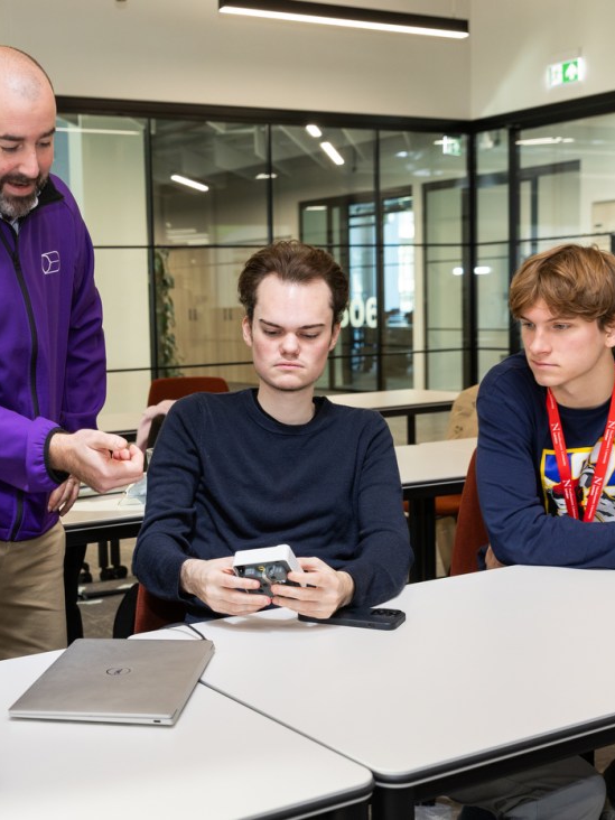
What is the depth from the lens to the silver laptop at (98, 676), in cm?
138.2
